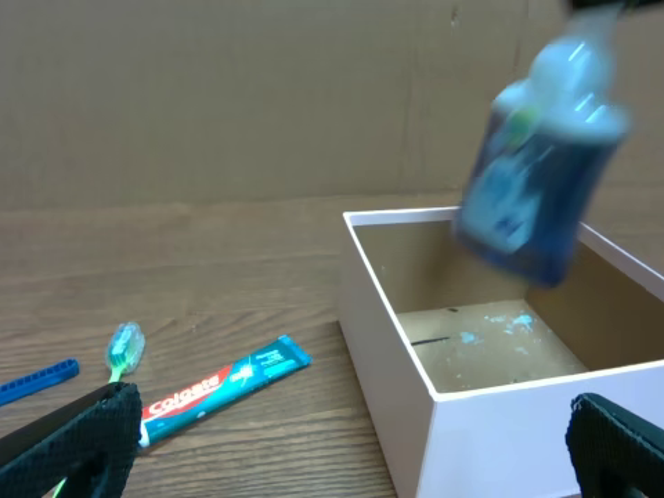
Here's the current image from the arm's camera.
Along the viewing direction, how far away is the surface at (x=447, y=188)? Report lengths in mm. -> 665
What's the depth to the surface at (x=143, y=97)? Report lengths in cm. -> 52.7
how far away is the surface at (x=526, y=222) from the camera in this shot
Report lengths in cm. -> 25.1
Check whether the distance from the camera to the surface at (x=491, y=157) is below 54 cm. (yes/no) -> yes
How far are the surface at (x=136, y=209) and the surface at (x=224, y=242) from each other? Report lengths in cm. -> 15.0
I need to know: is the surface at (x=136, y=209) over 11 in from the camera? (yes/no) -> yes
